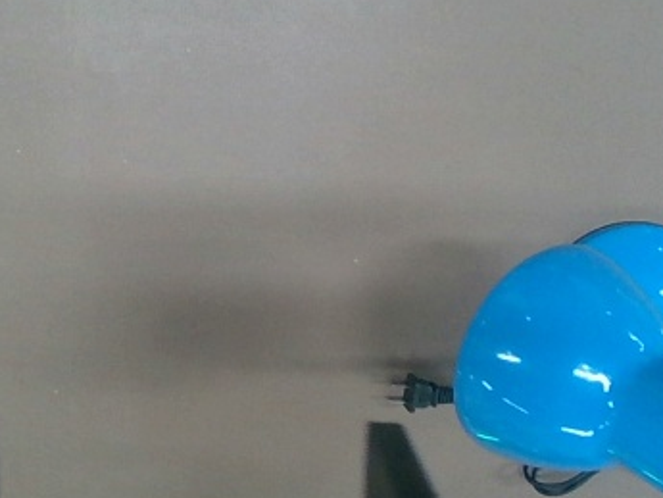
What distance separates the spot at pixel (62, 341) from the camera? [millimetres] 564
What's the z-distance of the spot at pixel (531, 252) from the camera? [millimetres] 590
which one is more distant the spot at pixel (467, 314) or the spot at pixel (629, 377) spot at pixel (467, 314)
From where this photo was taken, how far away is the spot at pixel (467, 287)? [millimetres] 591
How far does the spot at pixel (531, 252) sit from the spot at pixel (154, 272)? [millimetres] 287
